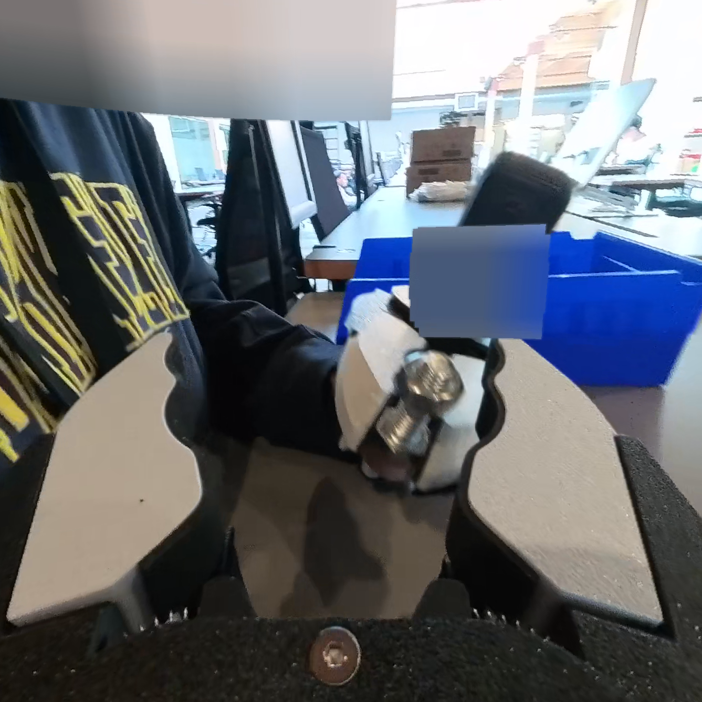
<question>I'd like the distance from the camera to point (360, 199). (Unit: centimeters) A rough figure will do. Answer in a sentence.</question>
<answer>The depth of point (360, 199) is 155 centimeters.</answer>
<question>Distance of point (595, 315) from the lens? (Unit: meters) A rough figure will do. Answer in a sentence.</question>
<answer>In camera coordinates, point (595, 315) has a depth of 0.34 meters.</answer>
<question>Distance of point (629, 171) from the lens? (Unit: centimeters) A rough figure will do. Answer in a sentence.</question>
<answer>The distance between the lens and point (629, 171) is 435 centimeters.</answer>
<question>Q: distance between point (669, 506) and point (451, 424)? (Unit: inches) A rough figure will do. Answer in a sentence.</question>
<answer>The real-world distance between point (669, 506) and point (451, 424) is approximately 3 inches.</answer>
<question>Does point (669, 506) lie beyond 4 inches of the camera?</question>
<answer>No.</answer>
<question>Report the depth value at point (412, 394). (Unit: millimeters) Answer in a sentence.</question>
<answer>Point (412, 394) is at a depth of 119 millimeters.</answer>
